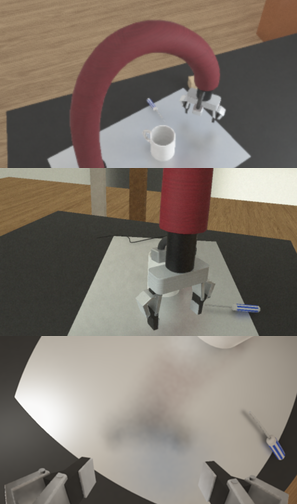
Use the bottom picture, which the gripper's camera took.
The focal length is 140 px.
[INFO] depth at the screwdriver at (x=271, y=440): 12.9 centimeters
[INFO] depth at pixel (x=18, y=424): 14.0 centimeters
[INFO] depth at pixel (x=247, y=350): 12.2 centimeters
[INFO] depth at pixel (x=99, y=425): 13.7 centimeters
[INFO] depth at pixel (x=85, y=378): 12.9 centimeters
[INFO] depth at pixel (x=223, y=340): 10.2 centimeters
